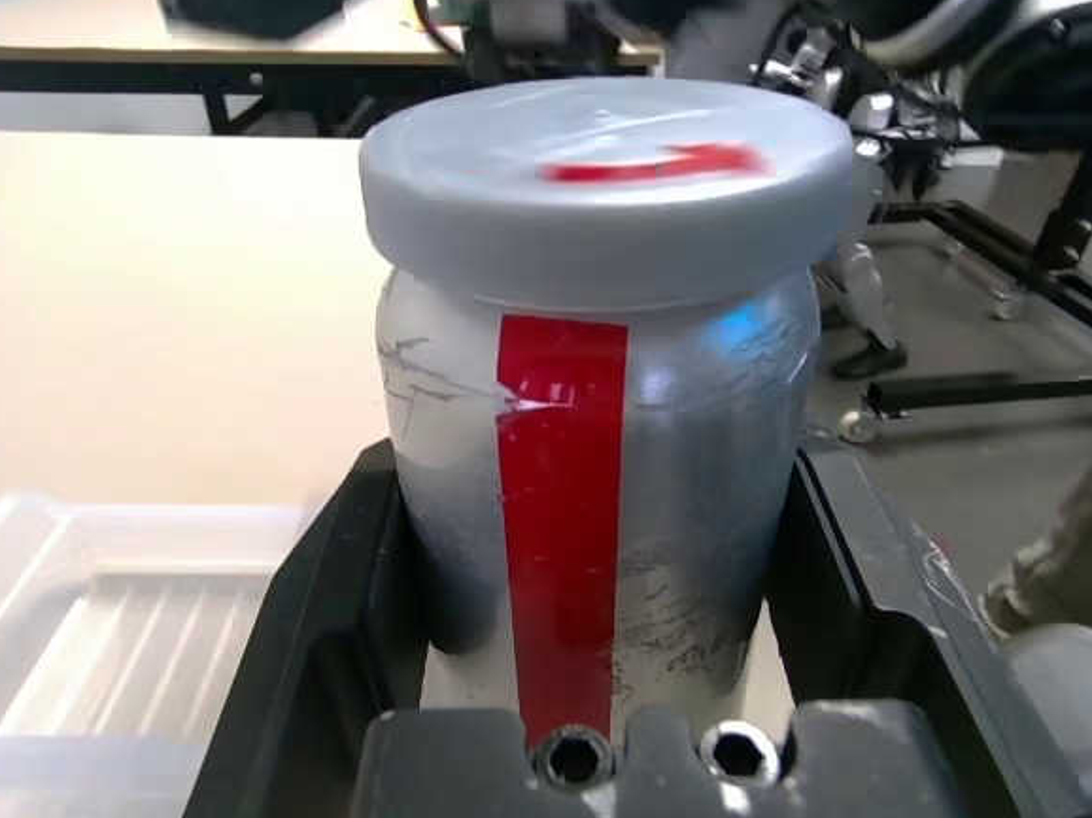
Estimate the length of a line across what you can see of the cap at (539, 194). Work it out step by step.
Actual size ~ 5.1 cm
Endpoints: (363, 194), (849, 194)
Size in pixels = 849 - 363 = 486 px
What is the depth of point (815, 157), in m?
0.075
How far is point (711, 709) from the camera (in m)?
0.109
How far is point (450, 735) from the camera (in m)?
0.068
